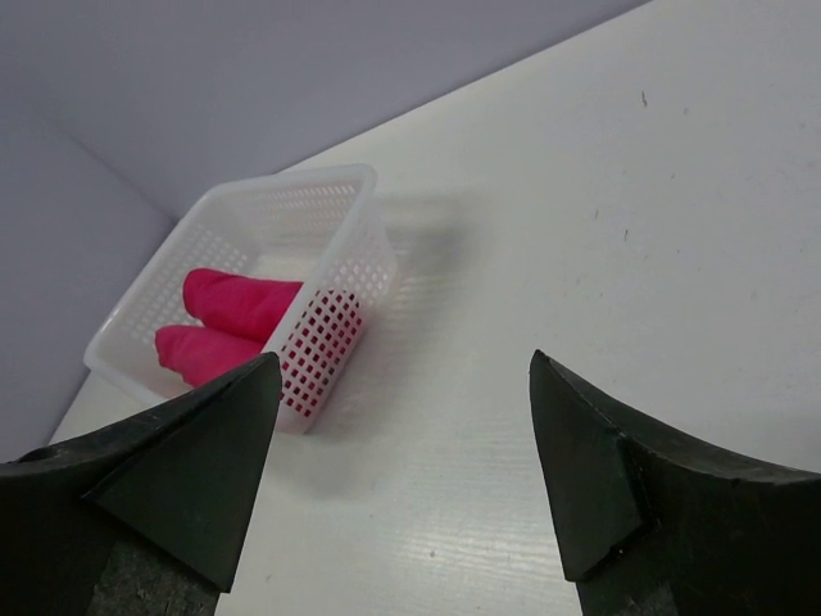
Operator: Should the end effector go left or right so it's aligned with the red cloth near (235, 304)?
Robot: Left.
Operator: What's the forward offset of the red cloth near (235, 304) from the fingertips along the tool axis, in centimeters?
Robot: 24.1 centimeters.
